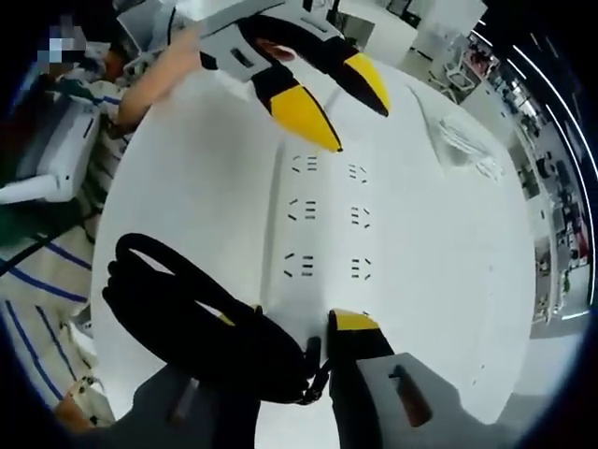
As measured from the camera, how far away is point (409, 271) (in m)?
0.19

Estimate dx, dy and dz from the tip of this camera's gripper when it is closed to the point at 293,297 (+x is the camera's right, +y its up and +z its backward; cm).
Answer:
(-1.4, -0.1, -1.7)

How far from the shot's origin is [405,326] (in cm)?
17.4

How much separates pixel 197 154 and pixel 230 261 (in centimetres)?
12.1

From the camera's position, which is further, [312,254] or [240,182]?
[240,182]

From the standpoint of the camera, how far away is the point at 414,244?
0.661 ft

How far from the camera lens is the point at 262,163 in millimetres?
197

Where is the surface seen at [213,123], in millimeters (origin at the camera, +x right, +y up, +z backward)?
(-101, 122, -202)

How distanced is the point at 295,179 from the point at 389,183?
0.398 ft

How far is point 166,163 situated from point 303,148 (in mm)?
152

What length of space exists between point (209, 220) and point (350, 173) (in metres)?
0.14

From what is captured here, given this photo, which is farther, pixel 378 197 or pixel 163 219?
pixel 378 197

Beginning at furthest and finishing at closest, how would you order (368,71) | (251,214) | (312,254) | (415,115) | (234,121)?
(415,115), (234,121), (251,214), (312,254), (368,71)

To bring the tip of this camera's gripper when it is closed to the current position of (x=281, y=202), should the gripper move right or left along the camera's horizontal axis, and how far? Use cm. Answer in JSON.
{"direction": "left", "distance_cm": 2.5}

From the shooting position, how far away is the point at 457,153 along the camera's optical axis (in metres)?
0.25

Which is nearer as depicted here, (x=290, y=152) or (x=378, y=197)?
(x=290, y=152)

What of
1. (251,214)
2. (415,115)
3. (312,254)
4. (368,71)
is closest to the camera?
(368,71)

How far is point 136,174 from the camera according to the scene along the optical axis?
169 millimetres

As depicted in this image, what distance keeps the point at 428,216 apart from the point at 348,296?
160mm

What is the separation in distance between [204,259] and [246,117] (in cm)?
17.0

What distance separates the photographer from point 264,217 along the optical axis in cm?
18.2

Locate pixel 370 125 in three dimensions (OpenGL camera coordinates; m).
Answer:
(0.103, 0.138, -0.241)

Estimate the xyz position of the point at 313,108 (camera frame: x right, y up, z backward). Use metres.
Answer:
(0.010, 0.067, -0.102)

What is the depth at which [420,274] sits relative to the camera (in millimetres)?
193

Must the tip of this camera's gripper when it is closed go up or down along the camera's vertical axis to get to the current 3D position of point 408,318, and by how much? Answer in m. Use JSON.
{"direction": "down", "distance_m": 0.050}

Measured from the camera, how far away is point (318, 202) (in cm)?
16.6

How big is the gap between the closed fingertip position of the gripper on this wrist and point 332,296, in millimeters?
28
